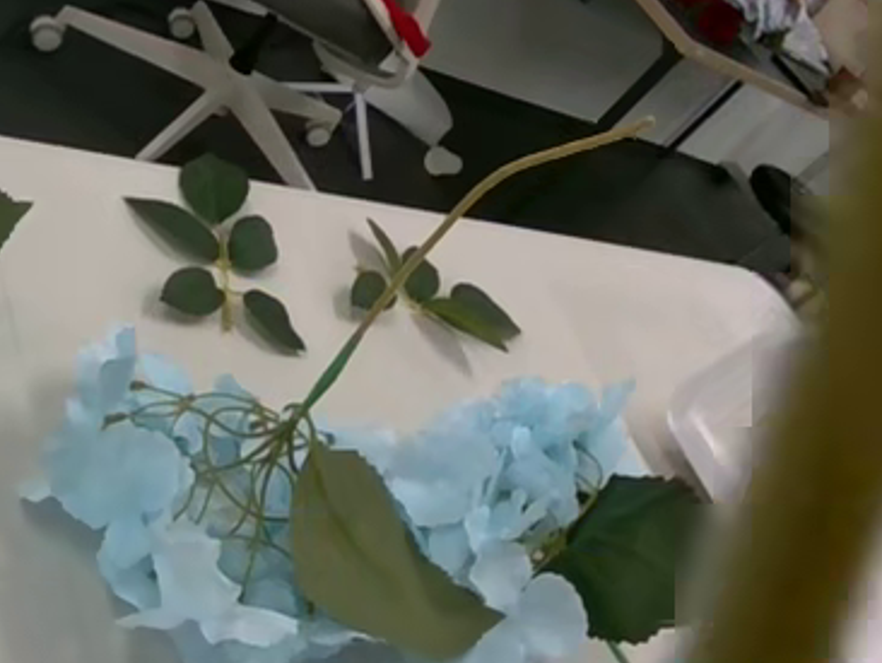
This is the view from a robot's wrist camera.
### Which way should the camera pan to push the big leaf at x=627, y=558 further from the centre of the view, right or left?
left

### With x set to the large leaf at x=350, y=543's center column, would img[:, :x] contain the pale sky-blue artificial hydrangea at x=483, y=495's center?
no

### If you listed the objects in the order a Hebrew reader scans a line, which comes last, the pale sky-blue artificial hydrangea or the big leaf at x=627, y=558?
the pale sky-blue artificial hydrangea

